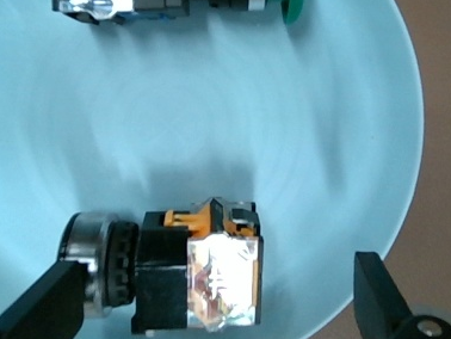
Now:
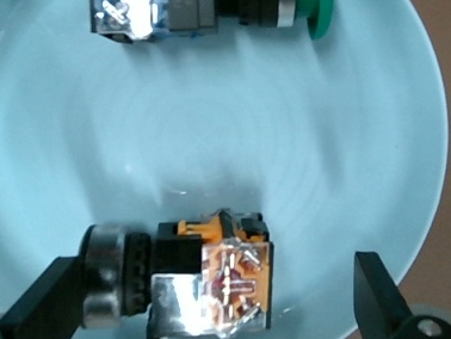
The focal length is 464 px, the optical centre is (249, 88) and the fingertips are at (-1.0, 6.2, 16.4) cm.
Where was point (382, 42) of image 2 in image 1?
[358, 29]
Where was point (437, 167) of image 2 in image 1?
[412, 158]
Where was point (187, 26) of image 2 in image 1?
[153, 6]
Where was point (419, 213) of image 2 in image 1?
[396, 202]
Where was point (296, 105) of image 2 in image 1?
[269, 92]
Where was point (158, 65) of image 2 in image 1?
[126, 47]
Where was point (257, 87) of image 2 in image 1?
[229, 73]
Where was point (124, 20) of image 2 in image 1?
out of view
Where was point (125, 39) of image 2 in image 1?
[91, 20]
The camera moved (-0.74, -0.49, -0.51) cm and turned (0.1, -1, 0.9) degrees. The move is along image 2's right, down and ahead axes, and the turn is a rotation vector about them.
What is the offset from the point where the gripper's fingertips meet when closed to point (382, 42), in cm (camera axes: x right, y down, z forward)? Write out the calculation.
Match in image 1: (358, 29)
Lens distortion: small
Corrected for the turn = (358, 29) rotated by (-0.1, 1, -0.9) degrees = (366, 28)
Disparity in x = 366 − 382 = -16 px
Pixels from centre = 366 − 249 = 117 px
Depth = (focal length × move right − pixels from centre × move ahead) / disparity = (464 × (-0.74) − 117 × (-0.51)) / (-16) = (-343.36 − (-59.67)) / (-16) = -283.69 / (-16) = 17.7 cm
Right of the camera = (x − centre x) × depth / focal length = (382 − 249) × 17.7 / 464 = 5.1 cm
Down from the camera = (y − centre y) × depth / focal length = (42 − 88) × 17.7 / 464 = -1.8 cm
Offset = (right, down, depth) − fingertips = (5.1, -1.8, 17.7) − (-1.0, 6.2, 16.4) = (6.1, -8.0, 1.3) cm
Would the fingertips close on that exact spot? no
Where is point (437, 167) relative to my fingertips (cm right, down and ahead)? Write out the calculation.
Match in image 1: (412, 158)
Lens distortion: small
Corrected for the turn = (412, 158) rotated by (-0.1, 1, -0.9) degrees = (422, 157)
Disparity in x = 422 − 437 = -15 px
Pixels from centre = 422 − 249 = 173 px
Depth = (focal length × move right − pixels from centre × move ahead) / disparity = (464 × (-0.74) − 173 × (-0.51)) / (-15) = (-343.36 − (-88.23)) / (-15) = -255.13 / (-15) = 17.0 cm
Right of the camera = (x − centre x) × depth / focal length = (437 − 249) × 17.0 / 464 = 6.9 cm
Down from the camera = (y − centre y) × depth / focal length = (167 − 88) × 17.0 / 464 = 2.9 cm
Offset = (right, down, depth) − fingertips = (6.9, 2.9, 17.0) − (-1.0, 6.2, 16.4) = (7.9, -3.3, 0.6) cm
Would the fingertips close on that exact spot? no
